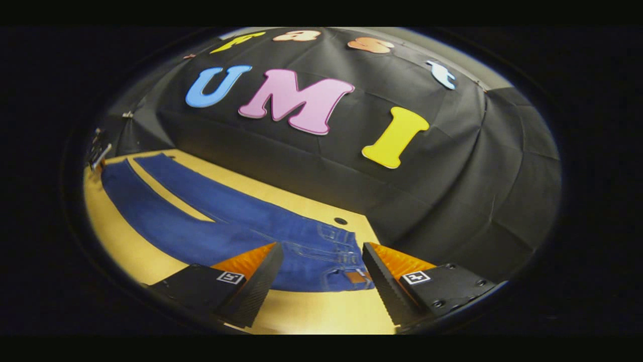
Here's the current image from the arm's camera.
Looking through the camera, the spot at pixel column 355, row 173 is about 26.7 inches away.
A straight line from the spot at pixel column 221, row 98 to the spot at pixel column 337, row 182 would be 27.5 inches long.
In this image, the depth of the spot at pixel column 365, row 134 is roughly 24.1 inches.
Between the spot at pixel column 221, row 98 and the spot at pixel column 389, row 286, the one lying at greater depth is the spot at pixel column 221, row 98.
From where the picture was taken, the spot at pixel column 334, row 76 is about 20.3 inches away.
